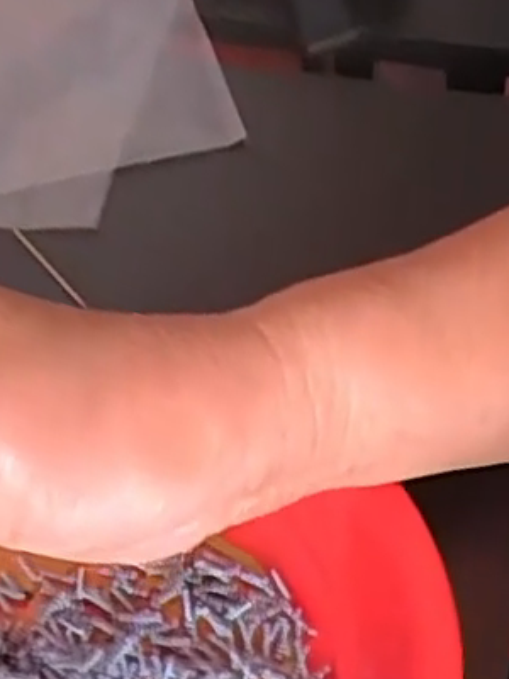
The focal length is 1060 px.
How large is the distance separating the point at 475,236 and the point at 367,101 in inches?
8.05

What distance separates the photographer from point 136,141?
0.49 meters

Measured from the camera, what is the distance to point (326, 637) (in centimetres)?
30.4

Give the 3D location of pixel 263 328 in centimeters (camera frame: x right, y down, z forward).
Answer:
(0.2, -0.2, 24.7)

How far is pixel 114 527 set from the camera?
22.0cm

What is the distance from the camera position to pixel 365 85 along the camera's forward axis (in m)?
0.50

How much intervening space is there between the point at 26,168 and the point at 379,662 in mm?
276

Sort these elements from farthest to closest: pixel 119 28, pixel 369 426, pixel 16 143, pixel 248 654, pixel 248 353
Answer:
pixel 119 28
pixel 16 143
pixel 248 654
pixel 369 426
pixel 248 353

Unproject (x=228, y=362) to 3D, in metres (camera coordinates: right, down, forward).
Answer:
(-0.006, 0.005, 0.234)

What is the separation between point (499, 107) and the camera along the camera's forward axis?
1.589 feet

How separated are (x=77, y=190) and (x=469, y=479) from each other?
228 millimetres

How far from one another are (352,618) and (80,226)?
218 mm

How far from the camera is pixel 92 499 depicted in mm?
213

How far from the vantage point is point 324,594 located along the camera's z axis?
1.021ft

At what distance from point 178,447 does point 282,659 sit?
111 mm

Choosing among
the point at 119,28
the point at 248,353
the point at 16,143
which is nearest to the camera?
the point at 248,353

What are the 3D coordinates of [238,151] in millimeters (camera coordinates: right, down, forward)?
(-7, -82, 482)

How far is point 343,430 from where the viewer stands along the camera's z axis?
25.8 centimetres

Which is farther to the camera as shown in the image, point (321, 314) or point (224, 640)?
point (224, 640)

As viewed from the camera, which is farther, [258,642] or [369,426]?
[258,642]

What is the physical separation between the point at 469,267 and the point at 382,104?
0.23 m

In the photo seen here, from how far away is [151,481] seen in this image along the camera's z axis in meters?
0.22

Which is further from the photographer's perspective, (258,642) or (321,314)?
(258,642)
